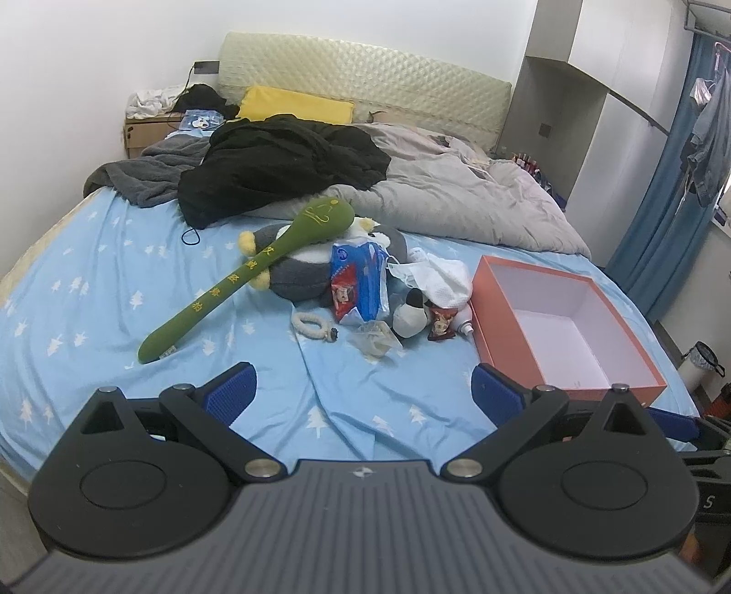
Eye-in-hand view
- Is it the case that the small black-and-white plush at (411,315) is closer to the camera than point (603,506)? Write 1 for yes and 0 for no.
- 0
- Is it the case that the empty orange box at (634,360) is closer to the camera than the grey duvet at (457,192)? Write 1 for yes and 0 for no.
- 1
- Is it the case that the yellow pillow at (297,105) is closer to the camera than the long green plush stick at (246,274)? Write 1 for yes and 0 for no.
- 0
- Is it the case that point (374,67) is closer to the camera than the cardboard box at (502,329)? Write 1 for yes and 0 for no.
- 0
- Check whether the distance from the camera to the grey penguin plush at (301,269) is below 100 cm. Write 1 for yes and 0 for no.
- 1
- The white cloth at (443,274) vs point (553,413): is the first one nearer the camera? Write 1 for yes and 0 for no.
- 0
